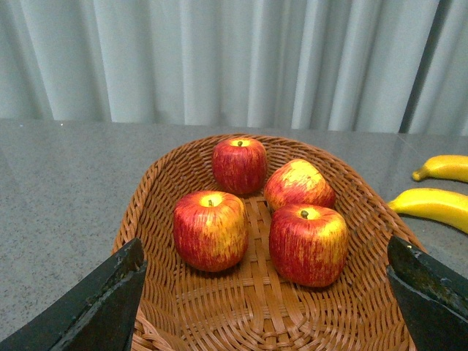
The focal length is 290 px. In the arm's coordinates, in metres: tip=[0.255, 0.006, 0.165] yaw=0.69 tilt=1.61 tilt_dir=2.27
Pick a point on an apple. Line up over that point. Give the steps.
Apple: at (308, 233)
Where the gripper would land: below the picture
Error right in the picture ≈ 0.050 m
Error up in the picture ≈ 0.100 m
Picture right, in the arm's axes = (cos(yaw), sin(yaw)) = (cos(0.69), sin(0.69)) = (0.771, 0.637)
Picture up, in the arm's axes = (-sin(yaw), cos(yaw)) = (-0.637, 0.771)
Move = error right * picture right + error up * picture up = 0.050 * (0.771, 0.637) + 0.100 * (-0.637, 0.771) = (-0.025, 0.109) m
Goal = tip + move = (0.255, 0.006) + (-0.025, 0.109) = (0.230, 0.115) m
Distance to move = sqrt((-0.025)^2 + 0.109^2) = 0.112 m
Lined up before moving (within 0.02 m)? 0.112 >= 0.02, so no
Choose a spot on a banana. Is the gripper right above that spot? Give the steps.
Banana: at (444, 206)
Where the gripper would land: below the picture
Error right in the picture ≈ 0.251 m
Error up in the picture ≈ 0.217 m
Picture right, in the arm's axes = (cos(yaw), sin(yaw)) = (cos(0.69), sin(0.69)) = (0.771, 0.637)
Picture up, in the arm's axes = (-sin(yaw), cos(yaw)) = (-0.637, 0.771)
Move = error right * picture right + error up * picture up = 0.251 * (0.771, 0.637) + 0.217 * (-0.637, 0.771) = (0.055, 0.327) m
Goal = tip + move = (0.255, 0.006) + (0.055, 0.327) = (0.310, 0.333) m
Distance to move = sqrt(0.055^2 + 0.327^2) = 0.332 m
Lined up (within 0.02 m)? 0.332 >= 0.02, so no
